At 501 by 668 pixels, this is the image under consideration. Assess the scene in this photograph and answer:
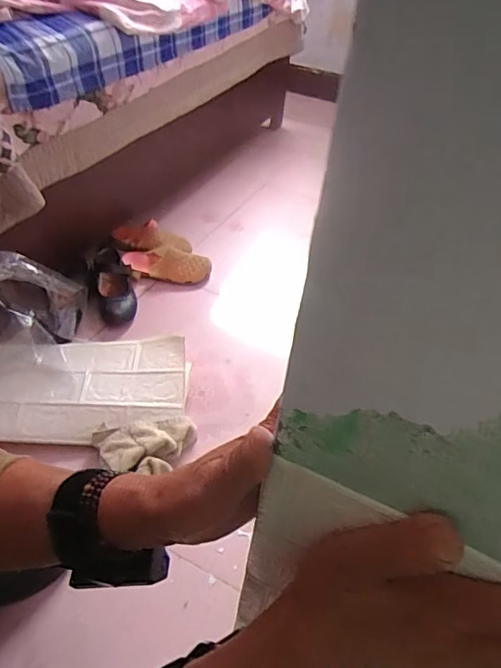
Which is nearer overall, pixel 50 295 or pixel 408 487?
pixel 408 487

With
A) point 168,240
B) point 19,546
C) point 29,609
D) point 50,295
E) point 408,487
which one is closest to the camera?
point 408,487

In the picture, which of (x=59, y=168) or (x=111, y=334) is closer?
(x=59, y=168)

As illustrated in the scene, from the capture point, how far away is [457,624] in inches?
8.82

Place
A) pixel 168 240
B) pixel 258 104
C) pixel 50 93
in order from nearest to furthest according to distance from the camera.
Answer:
pixel 50 93 → pixel 168 240 → pixel 258 104

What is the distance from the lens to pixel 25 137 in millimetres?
913

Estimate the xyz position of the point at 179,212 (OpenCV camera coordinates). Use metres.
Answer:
(-0.214, -0.368, 1.508)

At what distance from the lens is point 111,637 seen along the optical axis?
0.723 meters

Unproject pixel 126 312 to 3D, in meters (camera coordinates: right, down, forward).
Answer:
(-0.289, -0.050, 1.161)

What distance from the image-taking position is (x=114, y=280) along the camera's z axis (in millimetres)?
1226

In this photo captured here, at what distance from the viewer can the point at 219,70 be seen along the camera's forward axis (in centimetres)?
142.4

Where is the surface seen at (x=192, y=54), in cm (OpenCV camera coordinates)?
(-14.7, -70.6, 126.4)

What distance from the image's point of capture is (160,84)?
1.195 m

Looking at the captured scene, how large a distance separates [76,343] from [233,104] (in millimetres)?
1058

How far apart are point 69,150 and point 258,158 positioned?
957 millimetres

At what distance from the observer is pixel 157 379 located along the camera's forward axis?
98.9 cm

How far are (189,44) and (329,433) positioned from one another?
1.287 meters

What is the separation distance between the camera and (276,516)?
0.282m

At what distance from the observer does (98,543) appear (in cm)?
32.2

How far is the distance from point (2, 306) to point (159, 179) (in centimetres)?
61.6

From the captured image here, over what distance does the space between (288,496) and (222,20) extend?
1.403 meters

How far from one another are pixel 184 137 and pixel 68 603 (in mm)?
1207

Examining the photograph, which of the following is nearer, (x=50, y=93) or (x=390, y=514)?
(x=390, y=514)
